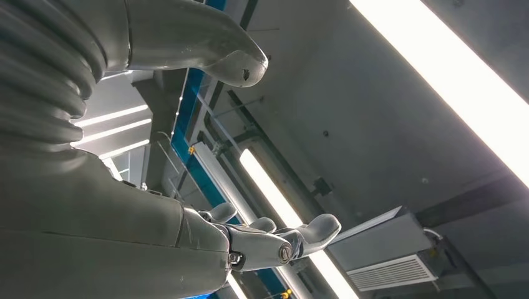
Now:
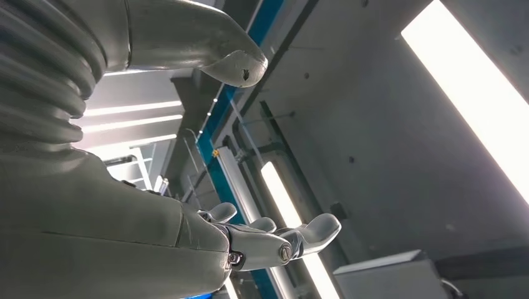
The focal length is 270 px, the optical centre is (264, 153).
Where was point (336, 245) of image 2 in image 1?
hidden
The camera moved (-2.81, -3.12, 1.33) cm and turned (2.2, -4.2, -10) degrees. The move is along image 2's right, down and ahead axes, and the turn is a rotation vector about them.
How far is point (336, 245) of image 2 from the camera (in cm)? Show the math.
Same point in image 1: hidden, so can't triangulate
Depth ≈ 318.3 cm
